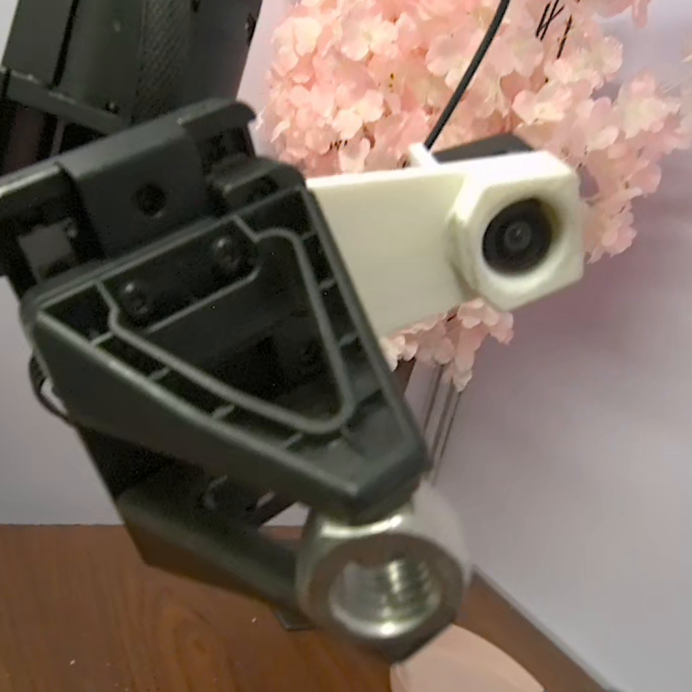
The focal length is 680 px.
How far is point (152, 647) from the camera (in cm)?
56.4
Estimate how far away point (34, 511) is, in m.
0.704
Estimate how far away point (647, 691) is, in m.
0.656
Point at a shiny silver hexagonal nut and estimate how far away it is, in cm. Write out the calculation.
Position in the image: (403, 612)
Endpoints: (299, 600), (468, 557)
Size in pixels = √((468 − 299)² + (600 − 557)²) = 174 px
Actual size ≈ 2.8 cm
Distance from the camera = focal length × actual size / size in pixels = 680 × 2.8 / 174 = 10.9 cm
